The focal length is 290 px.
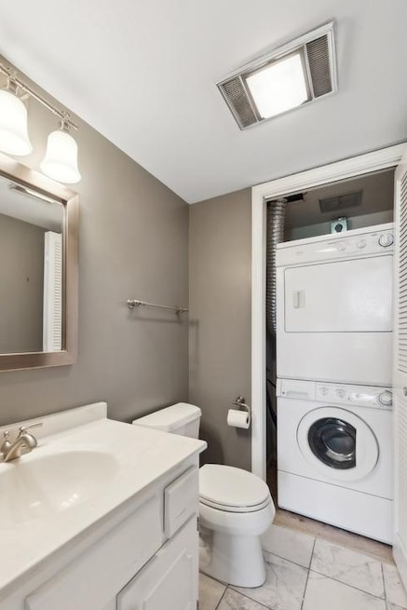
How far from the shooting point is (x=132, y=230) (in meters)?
1.71

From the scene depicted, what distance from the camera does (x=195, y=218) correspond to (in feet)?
7.61

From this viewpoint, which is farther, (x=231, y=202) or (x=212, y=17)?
(x=231, y=202)

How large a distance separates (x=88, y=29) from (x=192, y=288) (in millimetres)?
1458

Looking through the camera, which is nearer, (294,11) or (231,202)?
(294,11)

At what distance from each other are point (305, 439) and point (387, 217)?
1889 mm

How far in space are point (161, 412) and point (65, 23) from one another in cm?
173

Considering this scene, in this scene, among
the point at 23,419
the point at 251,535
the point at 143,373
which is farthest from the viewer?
the point at 143,373

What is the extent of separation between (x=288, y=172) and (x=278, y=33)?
36.1 inches

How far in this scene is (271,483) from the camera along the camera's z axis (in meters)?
2.21

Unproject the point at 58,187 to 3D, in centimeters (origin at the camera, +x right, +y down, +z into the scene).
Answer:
(-61, -47, 125)

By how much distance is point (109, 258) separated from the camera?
1525 mm

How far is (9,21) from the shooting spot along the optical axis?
104cm

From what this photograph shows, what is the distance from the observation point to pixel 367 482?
1673mm

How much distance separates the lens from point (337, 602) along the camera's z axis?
4.08ft

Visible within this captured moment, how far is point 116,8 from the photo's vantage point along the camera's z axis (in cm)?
103

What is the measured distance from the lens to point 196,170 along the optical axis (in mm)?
1931

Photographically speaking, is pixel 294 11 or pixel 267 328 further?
pixel 267 328

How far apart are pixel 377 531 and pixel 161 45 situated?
256 cm

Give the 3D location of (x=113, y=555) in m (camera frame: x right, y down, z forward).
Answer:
(-0.22, 0.61, 0.64)

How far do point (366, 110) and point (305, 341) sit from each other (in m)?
1.21

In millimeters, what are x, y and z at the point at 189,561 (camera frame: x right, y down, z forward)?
(-54, 920, 949)

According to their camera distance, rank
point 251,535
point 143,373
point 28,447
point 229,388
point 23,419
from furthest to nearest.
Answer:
point 229,388 > point 143,373 > point 251,535 > point 23,419 > point 28,447
